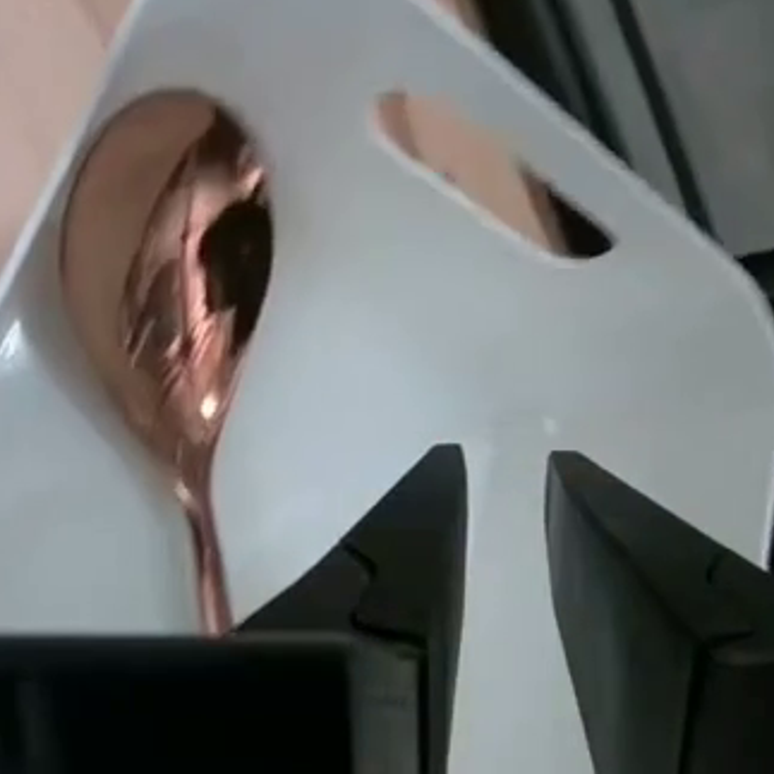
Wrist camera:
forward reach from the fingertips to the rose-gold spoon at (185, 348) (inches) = 1.4
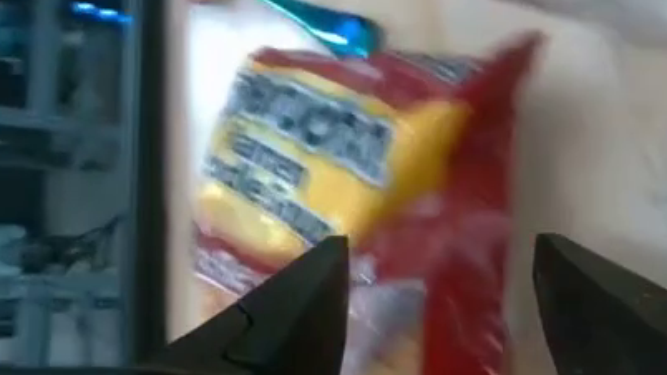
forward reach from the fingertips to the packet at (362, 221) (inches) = 0.3
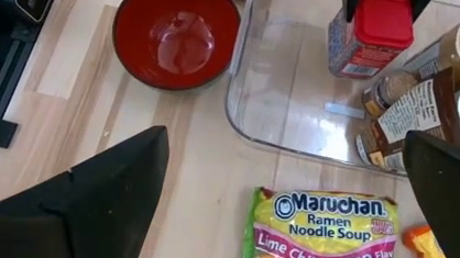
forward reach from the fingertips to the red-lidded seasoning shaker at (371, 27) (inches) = 7.2
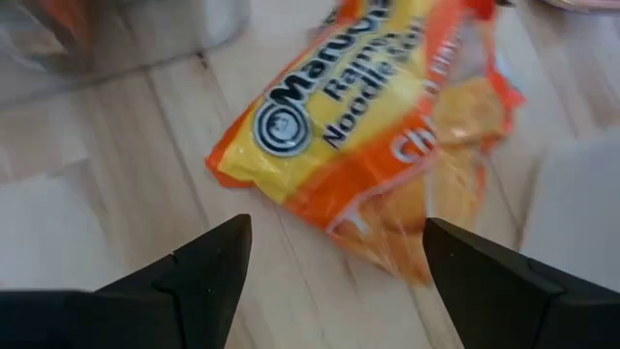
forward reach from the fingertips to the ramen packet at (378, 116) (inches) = 0.9
